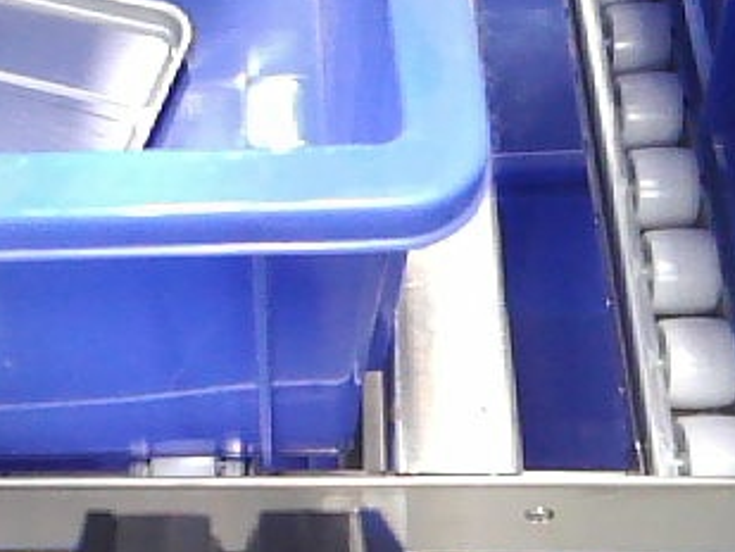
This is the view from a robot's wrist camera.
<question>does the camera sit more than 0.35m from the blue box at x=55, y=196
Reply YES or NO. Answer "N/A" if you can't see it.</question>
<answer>NO.</answer>
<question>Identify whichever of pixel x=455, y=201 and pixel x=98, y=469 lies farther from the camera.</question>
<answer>Pixel x=98, y=469.</answer>
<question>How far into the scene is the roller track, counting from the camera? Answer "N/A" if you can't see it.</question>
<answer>About 0.467m.</answer>
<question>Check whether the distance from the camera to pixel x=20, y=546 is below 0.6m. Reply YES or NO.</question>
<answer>YES.</answer>
